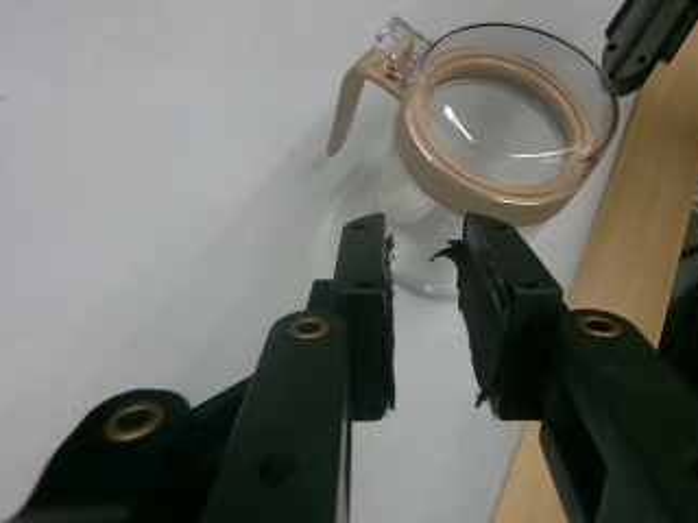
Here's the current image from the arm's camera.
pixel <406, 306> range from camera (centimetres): 24
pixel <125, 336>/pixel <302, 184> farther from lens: pixel <302, 184>
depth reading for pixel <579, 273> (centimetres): 27
